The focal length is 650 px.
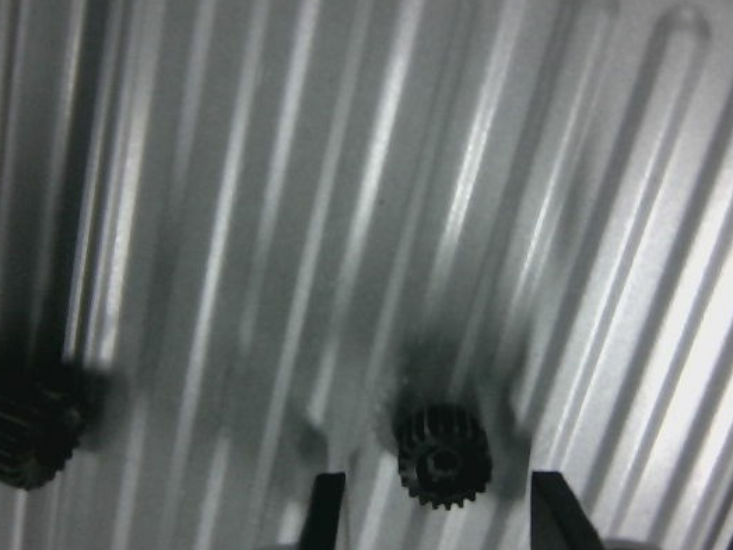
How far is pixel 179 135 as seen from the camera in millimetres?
140

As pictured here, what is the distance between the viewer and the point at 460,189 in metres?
0.143

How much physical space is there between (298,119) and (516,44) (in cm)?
4.8

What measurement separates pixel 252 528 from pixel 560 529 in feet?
0.253

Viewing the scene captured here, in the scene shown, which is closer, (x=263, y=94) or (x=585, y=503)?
(x=263, y=94)

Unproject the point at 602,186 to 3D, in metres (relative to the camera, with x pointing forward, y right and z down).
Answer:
(0.142, 0.052, -0.019)

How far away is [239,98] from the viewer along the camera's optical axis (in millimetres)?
138

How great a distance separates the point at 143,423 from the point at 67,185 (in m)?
0.058

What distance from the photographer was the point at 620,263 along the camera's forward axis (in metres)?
0.146

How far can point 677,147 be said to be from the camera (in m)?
0.139

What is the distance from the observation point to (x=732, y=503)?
0.528 ft

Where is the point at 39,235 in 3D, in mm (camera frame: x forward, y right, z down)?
(146, -72, -9)

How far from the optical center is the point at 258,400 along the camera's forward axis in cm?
15.6

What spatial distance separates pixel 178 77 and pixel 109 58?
0.014 m

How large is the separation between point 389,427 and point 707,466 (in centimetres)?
8.0

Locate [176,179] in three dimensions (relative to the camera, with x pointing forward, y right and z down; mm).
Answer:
(143, -41, -21)

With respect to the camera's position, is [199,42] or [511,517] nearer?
[199,42]

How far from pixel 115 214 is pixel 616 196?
11.0cm

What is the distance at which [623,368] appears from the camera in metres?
0.152

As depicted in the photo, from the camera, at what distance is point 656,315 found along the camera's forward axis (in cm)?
14.9
